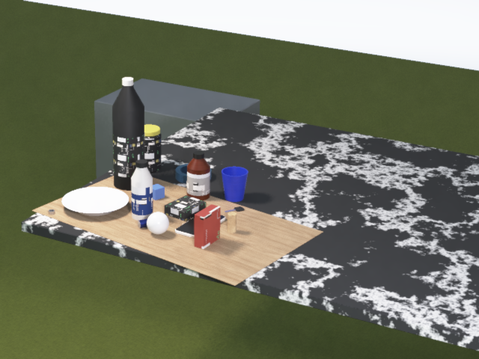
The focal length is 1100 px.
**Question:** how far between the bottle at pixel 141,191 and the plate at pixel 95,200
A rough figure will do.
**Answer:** 0.2 m

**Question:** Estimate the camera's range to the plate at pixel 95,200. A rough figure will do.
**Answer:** 3.0 m

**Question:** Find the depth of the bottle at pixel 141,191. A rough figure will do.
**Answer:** 2.9 m

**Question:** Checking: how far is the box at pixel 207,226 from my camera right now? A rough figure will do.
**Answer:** 2.7 m

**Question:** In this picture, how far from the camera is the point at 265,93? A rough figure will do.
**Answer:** 6.5 m

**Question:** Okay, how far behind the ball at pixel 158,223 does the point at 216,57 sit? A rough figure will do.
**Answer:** 4.4 m

